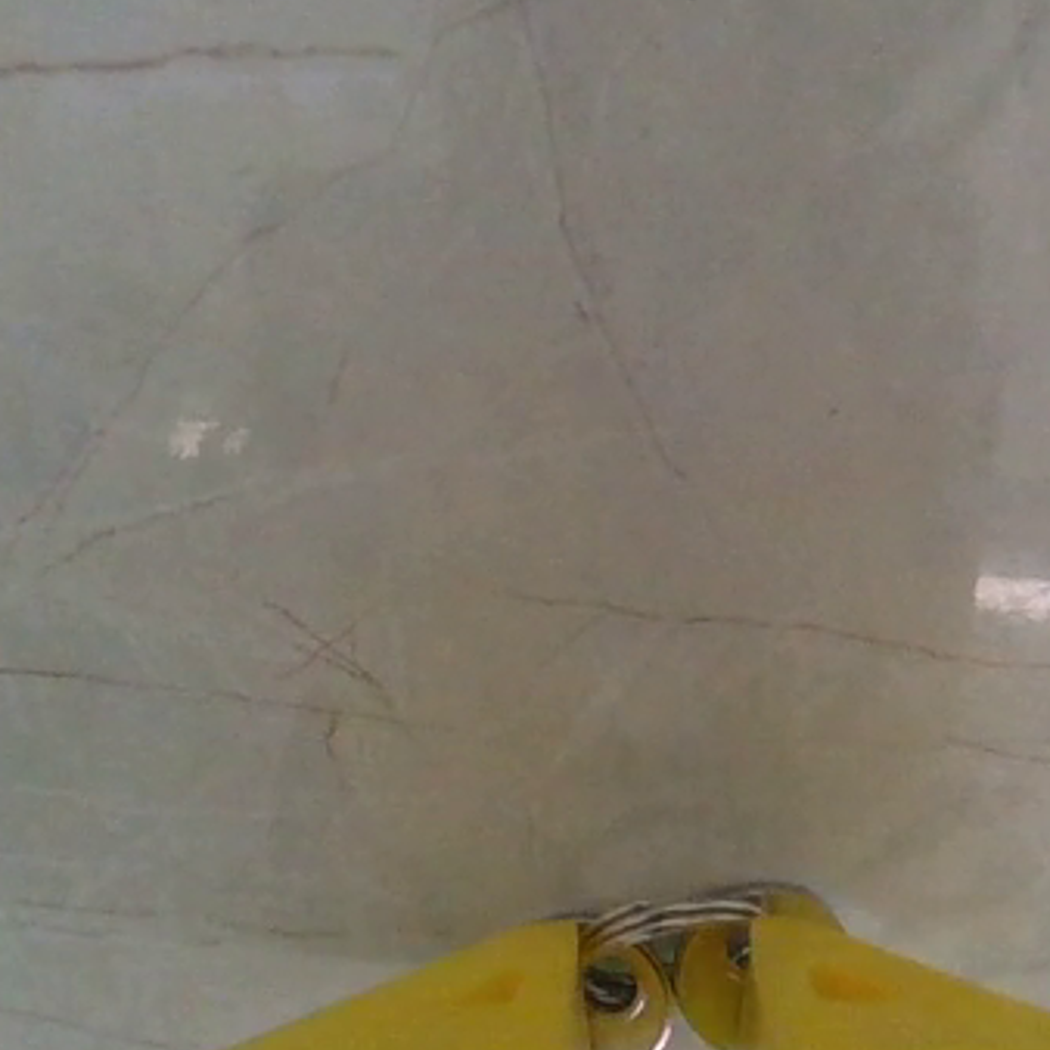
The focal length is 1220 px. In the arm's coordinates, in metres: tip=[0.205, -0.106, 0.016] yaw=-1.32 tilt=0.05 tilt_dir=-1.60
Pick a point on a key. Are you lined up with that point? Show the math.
Key: at (638, 995)
Going straight down, the gripper lands at: (664, 959)
Offset right in the image ≈ -0.002 m
Offset up in the image ≈ -0.005 m
Image right, in the arm's axes = (cos(yaw), sin(yaw)) = (cos(-1.32), sin(-1.32)) = (0.248, -0.969)
Image up, in the arm's axes = (-sin(yaw), cos(yaw)) = (0.969, 0.248)
Move = offset right · image right + offset up · image up = -0.002 · (0.248, -0.969) + (-0.005) · (0.969, 0.248) = (-0.005, 0.001) m
New position = tip + move = (0.205, -0.106) + (-0.005, 0.001) = (0.200, -0.105) m
Length of the move = √((-0.005)² + 0.001²) = 0.005 m
Lined up (within 0.02 m)? 0.005 < 0.02, so yes
